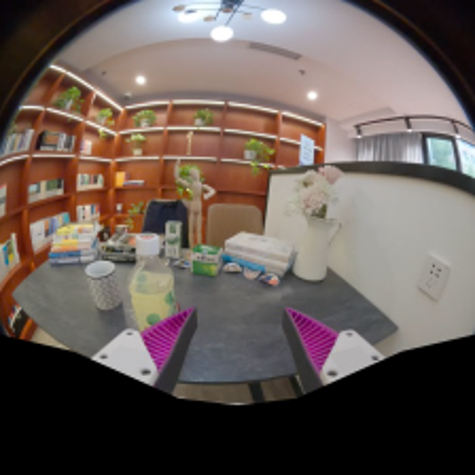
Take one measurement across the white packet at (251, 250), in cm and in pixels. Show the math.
Physical span ≈ 24.0 cm
Edge pixels: (225, 243), (290, 260)
Apparent span = √((290 − 225)² + (260 − 243)²) = 67 px
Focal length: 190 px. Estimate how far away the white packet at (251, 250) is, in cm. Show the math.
Distance = focal length × physical span ÷ apparent span = 190 × 24.0 ÷ 67 = 68.1 cm
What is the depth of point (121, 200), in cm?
241.6
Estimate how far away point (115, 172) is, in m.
2.180
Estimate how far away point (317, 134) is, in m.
2.531
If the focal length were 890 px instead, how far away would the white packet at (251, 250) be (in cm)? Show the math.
Distance = focal length × physical span ÷ apparent span = 890 × 24.0 ÷ 67 = 318.8 cm
